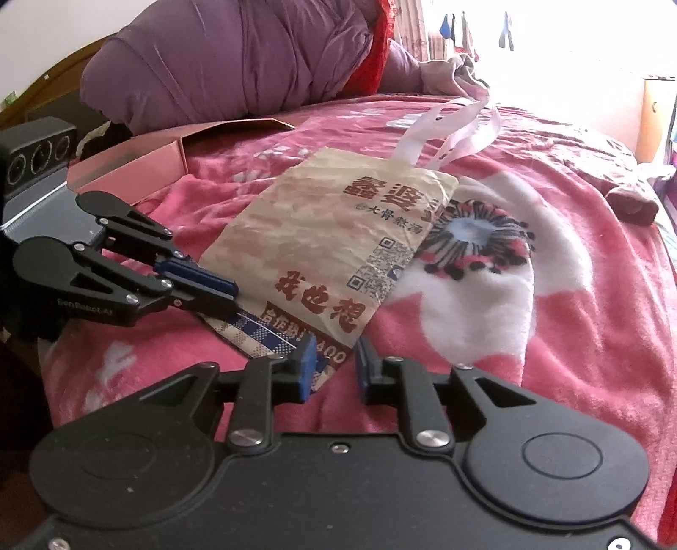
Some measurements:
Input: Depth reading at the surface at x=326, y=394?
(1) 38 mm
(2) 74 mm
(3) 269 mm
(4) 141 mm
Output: (4) 141 mm
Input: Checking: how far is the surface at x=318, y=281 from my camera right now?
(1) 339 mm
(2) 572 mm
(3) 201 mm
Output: (3) 201 mm
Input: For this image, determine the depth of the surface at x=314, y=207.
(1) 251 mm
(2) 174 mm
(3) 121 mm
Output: (1) 251 mm
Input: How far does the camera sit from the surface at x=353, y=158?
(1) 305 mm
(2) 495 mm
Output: (1) 305 mm
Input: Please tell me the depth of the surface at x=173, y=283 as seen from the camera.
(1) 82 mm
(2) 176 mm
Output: (2) 176 mm
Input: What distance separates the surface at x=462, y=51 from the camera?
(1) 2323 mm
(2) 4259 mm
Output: (1) 2323 mm
